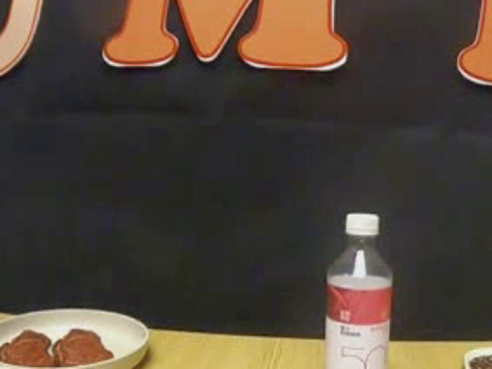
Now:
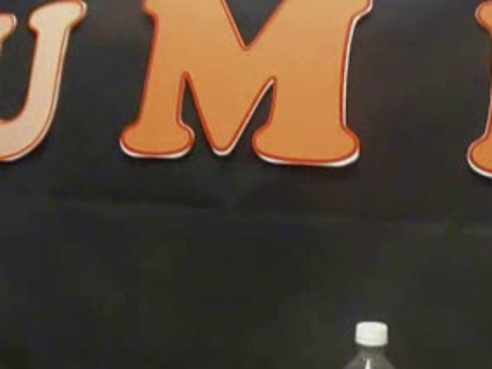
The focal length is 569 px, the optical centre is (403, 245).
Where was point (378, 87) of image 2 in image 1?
out of view
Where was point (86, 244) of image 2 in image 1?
[65, 160]
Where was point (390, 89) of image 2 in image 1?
out of view
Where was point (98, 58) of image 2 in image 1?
out of view
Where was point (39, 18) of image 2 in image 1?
out of view
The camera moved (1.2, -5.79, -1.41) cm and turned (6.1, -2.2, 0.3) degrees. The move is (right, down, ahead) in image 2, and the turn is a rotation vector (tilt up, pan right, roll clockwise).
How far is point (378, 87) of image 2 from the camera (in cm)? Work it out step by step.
Same point in image 1: out of view, so can't triangulate
Depth by eye ≈ 73.9 cm
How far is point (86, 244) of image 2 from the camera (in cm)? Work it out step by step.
Same point in image 1: (65, 160)
Lens distortion: too large to triangulate
Depth by eye ≈ 73.2 cm
